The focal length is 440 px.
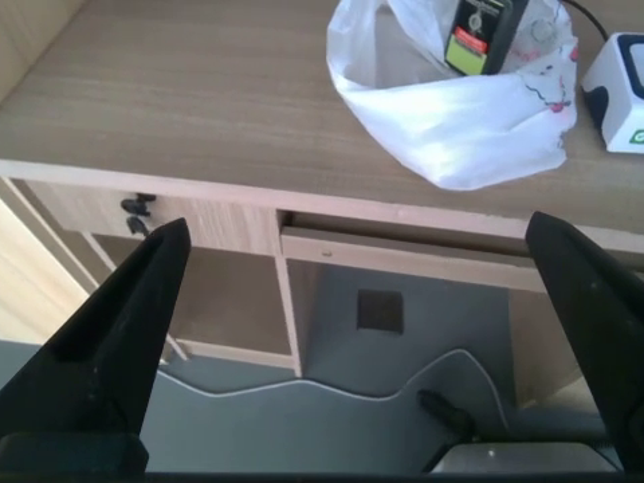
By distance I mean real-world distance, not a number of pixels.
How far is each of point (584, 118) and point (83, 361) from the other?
1.776ft

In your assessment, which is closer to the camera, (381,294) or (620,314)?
(620,314)

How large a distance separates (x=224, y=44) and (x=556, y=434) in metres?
1.004

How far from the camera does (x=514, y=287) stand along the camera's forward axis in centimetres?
54.0

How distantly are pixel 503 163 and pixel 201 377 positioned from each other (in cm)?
86.0

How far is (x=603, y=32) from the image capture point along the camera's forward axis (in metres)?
0.546

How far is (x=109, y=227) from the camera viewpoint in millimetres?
548

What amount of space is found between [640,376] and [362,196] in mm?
342

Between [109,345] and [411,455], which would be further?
[411,455]

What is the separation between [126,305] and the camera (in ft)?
0.312

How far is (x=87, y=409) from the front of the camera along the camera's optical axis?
0.076 metres

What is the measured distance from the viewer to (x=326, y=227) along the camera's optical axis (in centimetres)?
52.6

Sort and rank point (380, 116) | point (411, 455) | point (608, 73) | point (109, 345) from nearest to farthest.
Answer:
point (109, 345)
point (380, 116)
point (608, 73)
point (411, 455)

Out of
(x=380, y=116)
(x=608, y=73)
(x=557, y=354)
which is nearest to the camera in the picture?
(x=380, y=116)

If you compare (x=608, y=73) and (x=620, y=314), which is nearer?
(x=620, y=314)

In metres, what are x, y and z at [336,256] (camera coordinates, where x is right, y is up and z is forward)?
(0.018, -0.020, 0.538)

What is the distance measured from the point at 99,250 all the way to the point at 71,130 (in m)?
0.222

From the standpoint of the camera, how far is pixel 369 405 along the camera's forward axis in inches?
39.10

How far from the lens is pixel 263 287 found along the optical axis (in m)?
1.015

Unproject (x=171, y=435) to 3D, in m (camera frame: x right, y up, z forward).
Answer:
(-0.331, -0.428, 0.962)

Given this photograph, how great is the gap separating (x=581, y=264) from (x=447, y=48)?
0.476 meters

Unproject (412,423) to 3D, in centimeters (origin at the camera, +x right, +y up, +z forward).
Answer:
(20.2, -40.3, 97.1)

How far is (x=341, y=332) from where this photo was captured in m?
1.089
